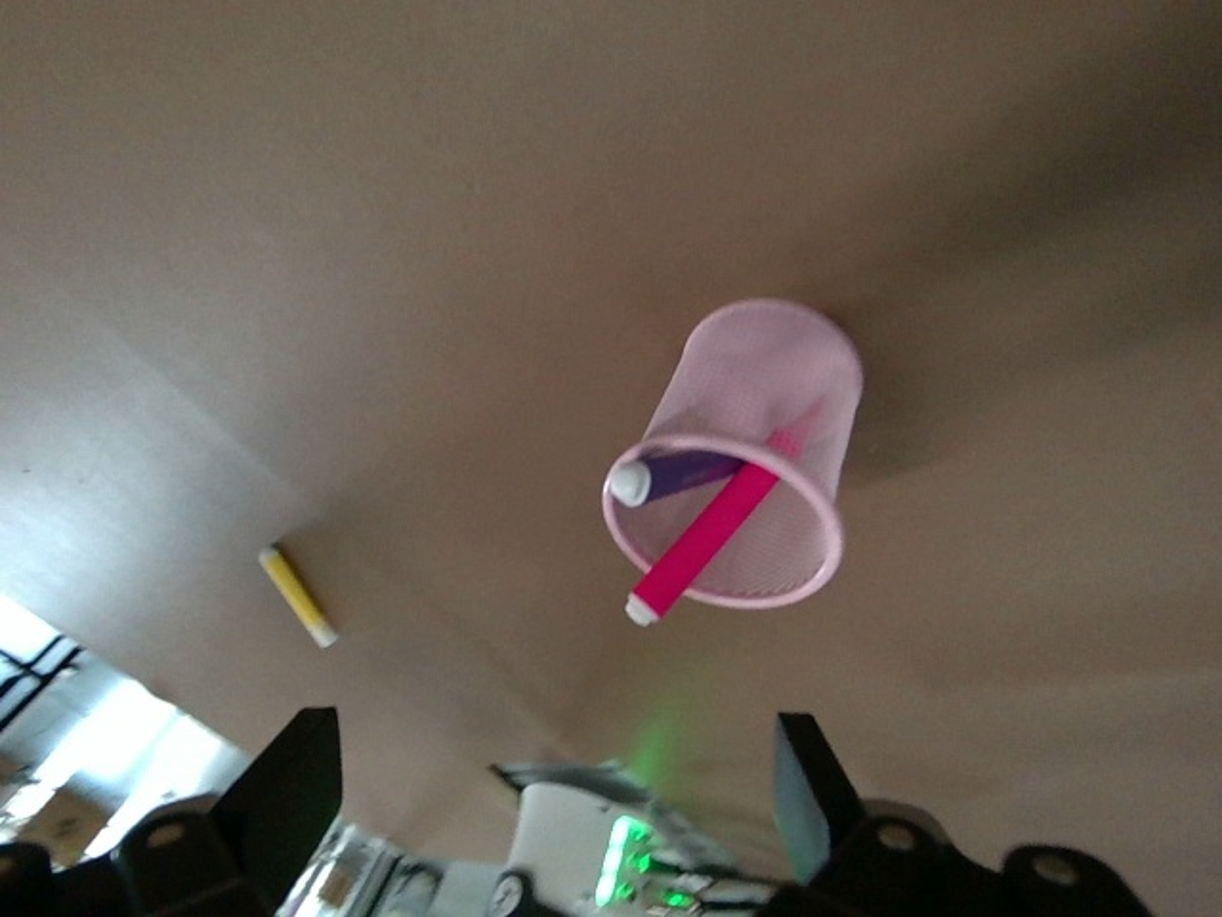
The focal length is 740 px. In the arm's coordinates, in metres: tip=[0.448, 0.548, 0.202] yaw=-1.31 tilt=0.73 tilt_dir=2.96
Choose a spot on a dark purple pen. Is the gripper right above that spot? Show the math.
Dark purple pen: at (673, 474)
Spot straight below the gripper: (759, 279)
Offset right in the image: about -0.005 m
Offset up in the image: about -0.015 m
Image right, in the arm's axes = (cos(yaw), sin(yaw)) = (cos(-1.31), sin(-1.31)) = (0.258, -0.966)
Image up, in the arm's axes = (-sin(yaw), cos(yaw)) = (0.966, 0.258)
Move = offset right * image right + offset up * image up = -0.005 * (0.258, -0.966) + (-0.015) * (0.966, 0.258) = (-0.016, 0.001) m
Goal = tip + move = (0.448, 0.548) + (-0.016, 0.001) = (0.432, 0.549) m
Distance to move = sqrt((-0.016)^2 + 0.001^2) = 0.016 m
Lined up (within 0.02 m)? 0.016 < 0.02, so yes
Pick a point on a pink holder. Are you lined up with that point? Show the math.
Pink holder: at (764, 373)
Spot straight below the gripper: (759, 279)
Offset right in the image: about 0.012 m
Offset up in the image: about -0.017 m
Image right, in the arm's axes = (cos(yaw), sin(yaw)) = (cos(-1.31), sin(-1.31)) = (0.258, -0.966)
Image up, in the arm's axes = (-sin(yaw), cos(yaw)) = (0.966, 0.258)
Move = offset right * image right + offset up * image up = 0.012 * (0.258, -0.966) + (-0.017) * (0.966, 0.258) = (-0.013, -0.016) m
Goal = tip + move = (0.448, 0.548) + (-0.013, -0.016) = (0.435, 0.532) m
Distance to move = sqrt((-0.013)^2 + (-0.016)^2) = 0.021 m
Lined up (within 0.02 m)? 0.021 >= 0.02, so no
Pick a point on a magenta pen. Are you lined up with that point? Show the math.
Magenta pen: at (713, 537)
Spot straight below the gripper: (759, 279)
Offset right in the image: about 0.011 m (measured in the arm's xy plane; from this camera angle, the point appears left of the landing spot)
Offset up in the image: about -0.039 m
Image right, in the arm's axes = (cos(yaw), sin(yaw)) = (cos(-1.31), sin(-1.31)) = (0.258, -0.966)
Image up, in the arm's axes = (-sin(yaw), cos(yaw)) = (0.966, 0.258)
Move = offset right * image right + offset up * image up = 0.011 * (0.258, -0.966) + (-0.039) * (0.966, 0.258) = (-0.035, -0.021) m
Goal = tip + move = (0.448, 0.548) + (-0.035, -0.021) = (0.413, 0.527) m
Distance to move = sqrt((-0.035)^2 + (-0.021)^2) = 0.041 m
Lined up (within 0.02 m)? 0.041 >= 0.02, so no
